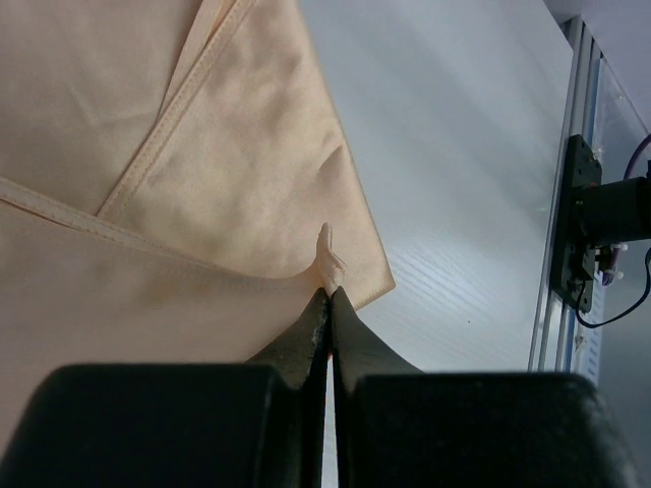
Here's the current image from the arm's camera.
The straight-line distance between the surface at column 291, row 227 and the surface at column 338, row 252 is 3.4 centimetres.
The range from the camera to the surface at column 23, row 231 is 14.4 centimetres.
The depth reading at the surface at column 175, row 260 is 17.2 centimetres.
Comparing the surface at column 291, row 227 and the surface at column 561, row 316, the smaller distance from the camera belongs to the surface at column 291, row 227.
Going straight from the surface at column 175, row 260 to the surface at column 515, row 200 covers 31.4 centimetres.
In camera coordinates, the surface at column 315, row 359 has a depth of 8.6 centimetres.
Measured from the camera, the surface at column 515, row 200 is 37.1 centimetres away.
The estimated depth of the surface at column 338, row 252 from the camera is 23.2 centimetres.
